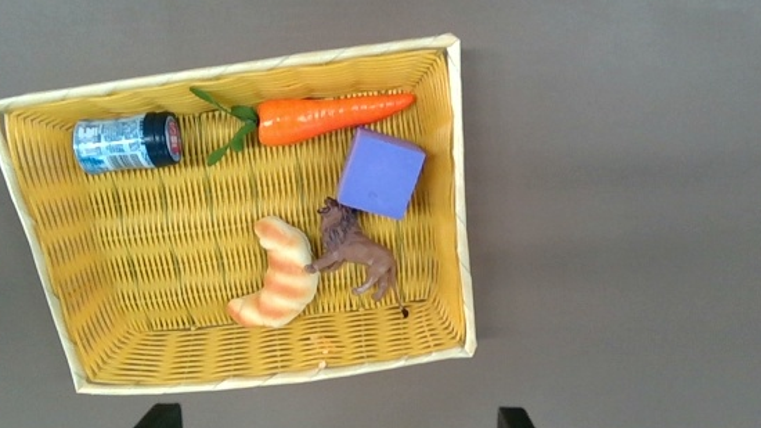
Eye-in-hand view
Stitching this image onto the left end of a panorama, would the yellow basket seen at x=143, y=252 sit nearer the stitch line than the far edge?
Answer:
no
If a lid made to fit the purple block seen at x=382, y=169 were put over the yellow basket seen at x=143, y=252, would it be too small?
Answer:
yes
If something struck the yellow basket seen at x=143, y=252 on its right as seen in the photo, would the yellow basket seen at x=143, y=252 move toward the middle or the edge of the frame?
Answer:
the edge
